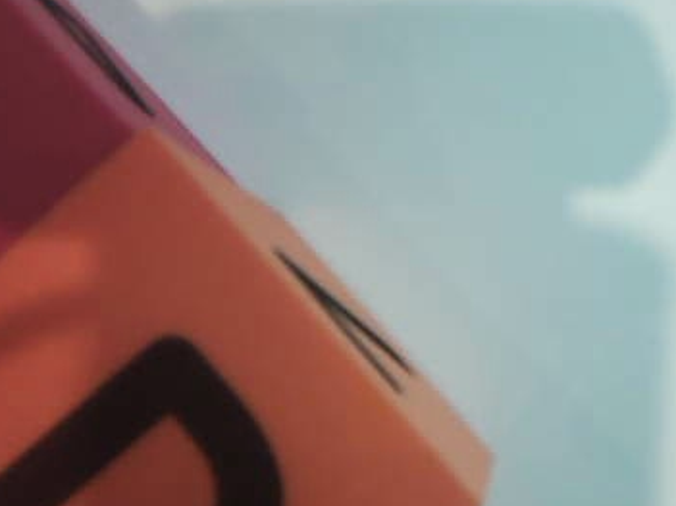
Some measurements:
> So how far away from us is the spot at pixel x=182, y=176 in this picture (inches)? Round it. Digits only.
4
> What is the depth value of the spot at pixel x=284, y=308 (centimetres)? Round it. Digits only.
9
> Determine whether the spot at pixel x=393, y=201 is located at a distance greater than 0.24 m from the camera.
no
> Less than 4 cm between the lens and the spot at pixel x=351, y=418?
no
